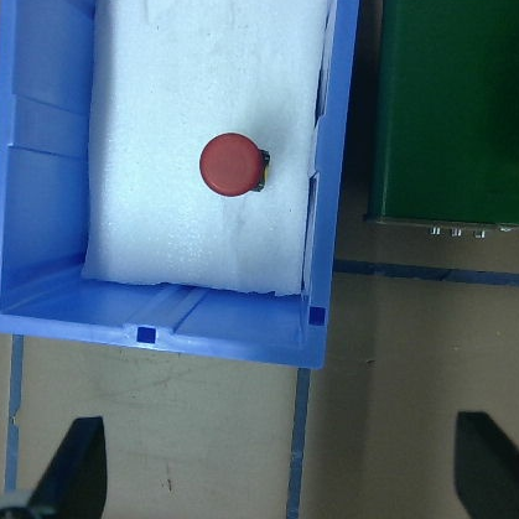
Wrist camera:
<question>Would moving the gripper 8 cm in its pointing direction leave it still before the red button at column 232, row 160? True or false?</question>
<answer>True</answer>
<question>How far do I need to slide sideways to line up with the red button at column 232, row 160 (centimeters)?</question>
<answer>Left by 1.3 cm</answer>
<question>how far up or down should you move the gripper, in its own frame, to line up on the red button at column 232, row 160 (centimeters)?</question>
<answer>Up by 7.4 cm</answer>
